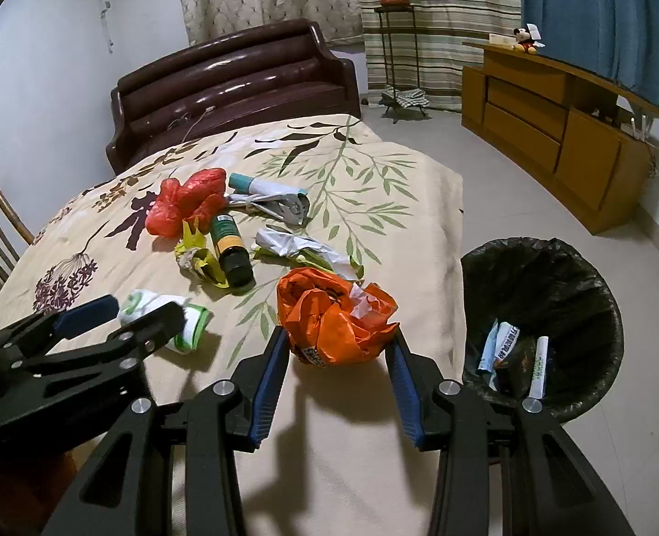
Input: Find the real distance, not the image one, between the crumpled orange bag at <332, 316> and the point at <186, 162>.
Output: The distance of the crumpled orange bag at <332, 316> from the point at <186, 162> is about 0.441 m.
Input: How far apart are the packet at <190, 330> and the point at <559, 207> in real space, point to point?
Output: From the packet at <190, 330> to the point at <559, 207> it is 1.529 m.
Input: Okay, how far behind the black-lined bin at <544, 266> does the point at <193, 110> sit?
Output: Taking the black-lined bin at <544, 266> as the reference, the point at <193, 110> is farther away by 1.496 m.
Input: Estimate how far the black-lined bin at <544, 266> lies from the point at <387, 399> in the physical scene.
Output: The point at <387, 399> and the black-lined bin at <544, 266> are 0.320 m apart.
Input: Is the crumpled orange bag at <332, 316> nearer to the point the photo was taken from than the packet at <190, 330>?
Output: Yes.
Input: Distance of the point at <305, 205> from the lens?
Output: Measured from the camera, the point at <305, 205> is 0.222 m away.
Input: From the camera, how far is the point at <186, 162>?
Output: The z-distance from the camera to the point at <186, 162> is 0.416 m.
